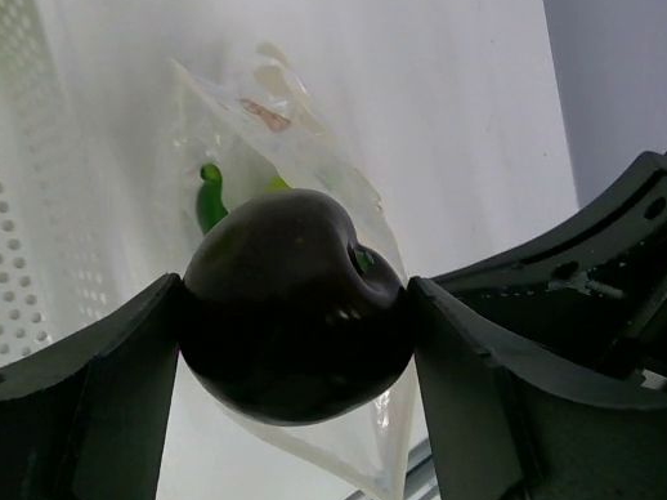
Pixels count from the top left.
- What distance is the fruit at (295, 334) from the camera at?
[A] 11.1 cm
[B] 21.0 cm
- [A] 11.1 cm
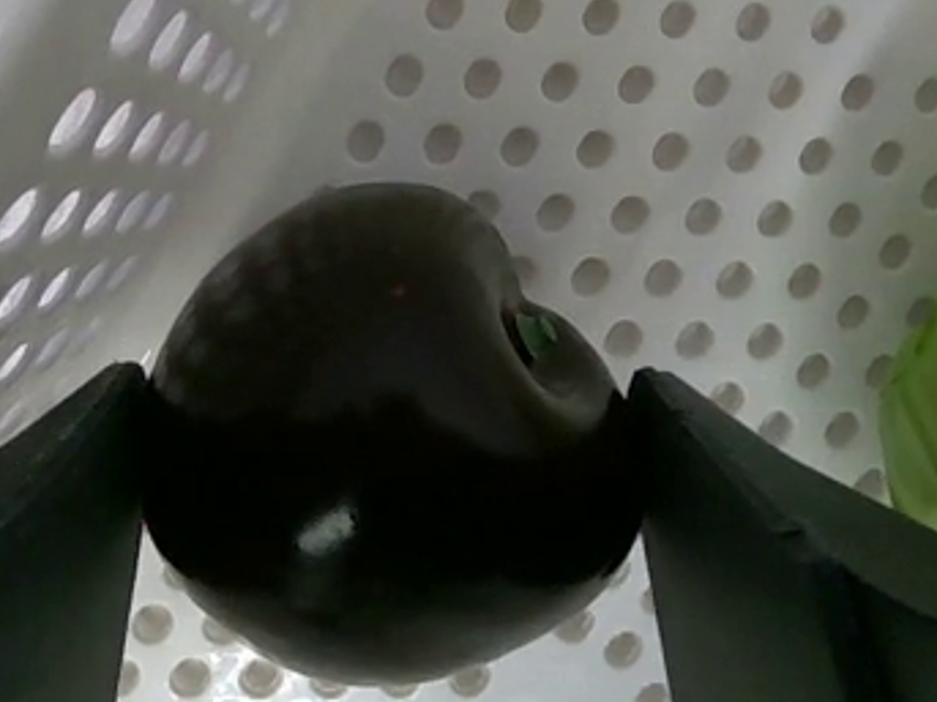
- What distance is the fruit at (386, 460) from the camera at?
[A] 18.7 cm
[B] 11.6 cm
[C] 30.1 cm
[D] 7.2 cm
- [B] 11.6 cm
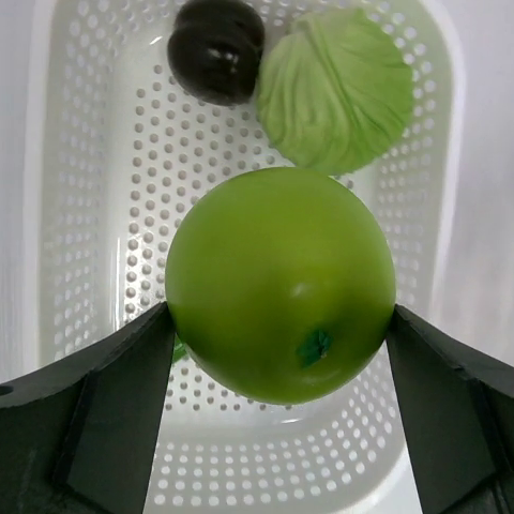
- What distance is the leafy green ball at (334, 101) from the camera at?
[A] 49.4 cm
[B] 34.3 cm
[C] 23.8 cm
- [C] 23.8 cm
